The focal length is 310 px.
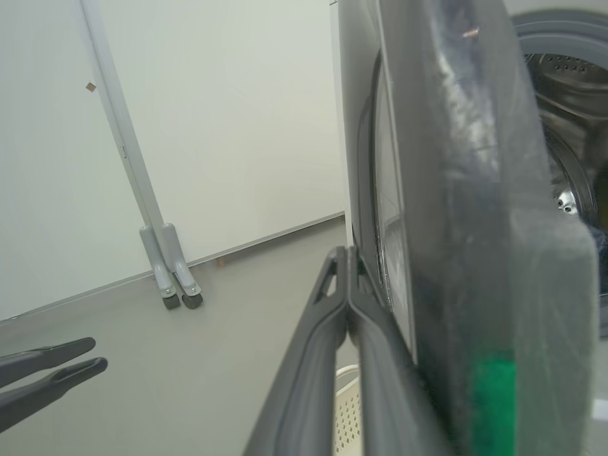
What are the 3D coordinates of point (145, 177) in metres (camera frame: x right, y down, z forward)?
(-0.477, -0.153, 0.995)

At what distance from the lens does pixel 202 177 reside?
1.057 metres

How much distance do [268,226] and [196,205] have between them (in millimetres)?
259

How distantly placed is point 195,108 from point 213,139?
9.8 centimetres

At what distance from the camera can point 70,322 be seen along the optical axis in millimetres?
1032

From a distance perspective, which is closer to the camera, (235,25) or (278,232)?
(235,25)

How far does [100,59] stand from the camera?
2.910ft

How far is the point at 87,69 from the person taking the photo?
883 millimetres

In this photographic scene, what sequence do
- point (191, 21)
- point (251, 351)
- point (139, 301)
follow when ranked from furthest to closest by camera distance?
point (139, 301) → point (191, 21) → point (251, 351)

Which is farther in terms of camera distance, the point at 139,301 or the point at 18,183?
the point at 139,301

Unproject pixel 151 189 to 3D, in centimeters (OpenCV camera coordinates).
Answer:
(-46.7, -11.6, 100.8)

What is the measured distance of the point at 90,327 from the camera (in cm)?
98.9

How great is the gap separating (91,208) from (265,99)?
623 millimetres

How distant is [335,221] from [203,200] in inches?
22.08

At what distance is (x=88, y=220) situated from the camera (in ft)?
3.163

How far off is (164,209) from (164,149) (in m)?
0.185

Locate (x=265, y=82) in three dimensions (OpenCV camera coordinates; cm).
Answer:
(-12.3, -47.0, 104.7)

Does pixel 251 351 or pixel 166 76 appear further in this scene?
pixel 166 76

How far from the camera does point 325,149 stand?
1190mm

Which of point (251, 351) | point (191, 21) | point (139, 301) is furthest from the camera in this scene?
point (139, 301)

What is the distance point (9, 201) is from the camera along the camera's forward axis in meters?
0.880

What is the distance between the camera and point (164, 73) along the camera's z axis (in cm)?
94.5

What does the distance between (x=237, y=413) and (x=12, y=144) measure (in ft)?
2.917
